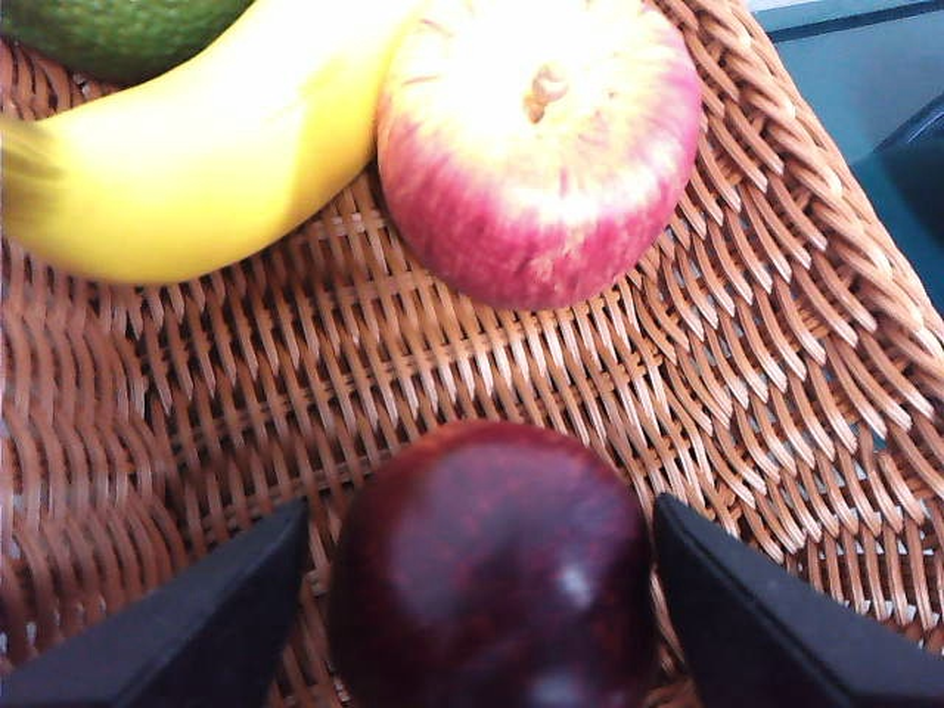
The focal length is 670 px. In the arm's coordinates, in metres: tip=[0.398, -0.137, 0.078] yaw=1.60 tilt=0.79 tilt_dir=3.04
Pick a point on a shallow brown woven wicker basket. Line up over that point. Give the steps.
Shallow brown woven wicker basket: at (487, 384)
Going straight down, the gripper lands at: (488, 515)
Gap right in the image ~ 0.005 m
Gap up in the image ~ 0.042 m
Image right, in the arm's axes = (cos(yaw), sin(yaw)) = (cos(1.60), sin(1.60)) = (-0.029, 1.000)
Image up, in the arm's axes = (-sin(yaw), cos(yaw)) = (-1.000, -0.029)
Move = gap right * image right + gap up * image up = 0.005 * (-0.029, 1.000) + 0.042 * (-1.000, -0.029) = (-0.042, 0.004) m
Target = tip + move = (0.398, -0.137) + (-0.042, 0.004) = (0.356, -0.133) m
Distance to move = sqrt((-0.042)**2 + 0.004**2) = 0.042 m
Already lined up (within 0.02 m)? 0.042 >= 0.02, so no
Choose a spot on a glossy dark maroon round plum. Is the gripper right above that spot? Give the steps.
Glossy dark maroon round plum: at (494, 567)
Going straight down, the gripper lands at: (488, 515)
Gap right in the image ~ -0.002 m
Gap up in the image ~ -0.011 m
Image right, in the arm's axes = (cos(yaw), sin(yaw)) = (cos(1.60), sin(1.60)) = (-0.029, 1.000)
Image up, in the arm's axes = (-sin(yaw), cos(yaw)) = (-1.000, -0.029)
Move = gap right * image right + gap up * image up = -0.002 * (-0.029, 1.000) + (-0.011) * (-1.000, -0.029) = (0.011, -0.002) m
Target = tip + move = (0.398, -0.137) + (0.011, -0.002) = (0.409, -0.139) m
Distance to move = sqrt(0.011**2 + (-0.002)**2) = 0.011 m
Lined up (within 0.02 m)? 0.011 < 0.02, so yes
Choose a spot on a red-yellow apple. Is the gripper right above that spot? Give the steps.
Red-yellow apple: at (539, 140)
Going straight down, the gripper lands at: (488, 515)
Gap right in the image ~ 0.007 m
Gap up in the image ~ 0.066 m
Image right, in the arm's axes = (cos(yaw), sin(yaw)) = (cos(1.60), sin(1.60)) = (-0.029, 1.000)
Image up, in the arm's axes = (-sin(yaw), cos(yaw)) = (-1.000, -0.029)
Move = gap right * image right + gap up * image up = 0.007 * (-0.029, 1.000) + 0.066 * (-1.000, -0.029) = (-0.066, 0.005) m
Target = tip + move = (0.398, -0.137) + (-0.066, 0.005) = (0.332, -0.132) m
Distance to move = sqrt((-0.066)**2 + 0.005**2) = 0.066 m
Lined up (within 0.02 m)? 0.066 >= 0.02, so no
